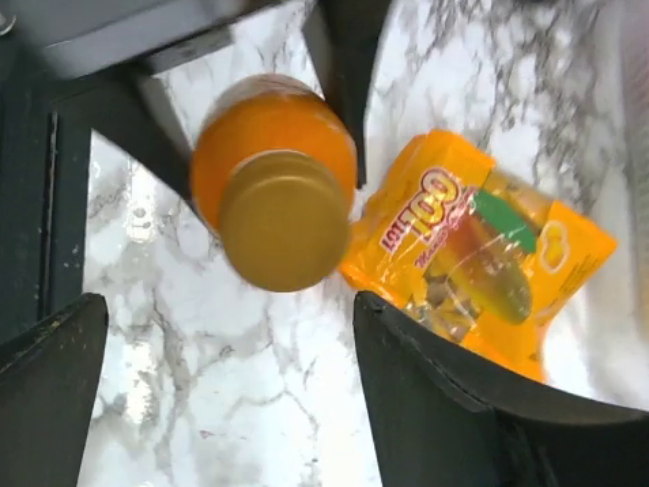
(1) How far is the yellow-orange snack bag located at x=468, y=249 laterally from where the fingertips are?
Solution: Roughly 15.9 cm right.
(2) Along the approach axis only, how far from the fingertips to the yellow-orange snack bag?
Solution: Looks like 14.8 cm.
